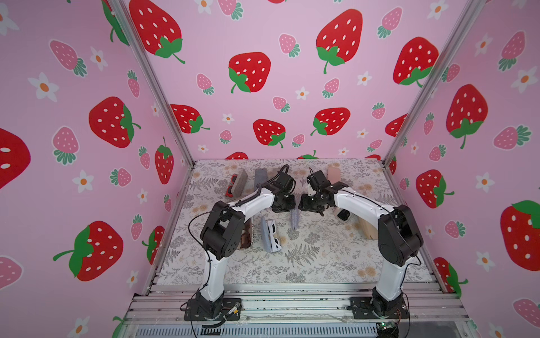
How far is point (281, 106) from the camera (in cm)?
100.4
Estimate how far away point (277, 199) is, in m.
0.72
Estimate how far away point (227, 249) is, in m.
0.53
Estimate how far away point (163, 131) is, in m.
1.04
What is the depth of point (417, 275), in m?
0.83
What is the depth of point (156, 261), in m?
0.92
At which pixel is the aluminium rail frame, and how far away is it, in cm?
(266, 311), 76.5 cm
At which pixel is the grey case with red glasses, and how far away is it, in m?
(238, 183), 1.044 m
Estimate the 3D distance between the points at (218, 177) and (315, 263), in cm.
68.5
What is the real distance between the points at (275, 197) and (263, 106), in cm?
52.2
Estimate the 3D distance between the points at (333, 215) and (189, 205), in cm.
72.3
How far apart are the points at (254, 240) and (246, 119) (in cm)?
60.5
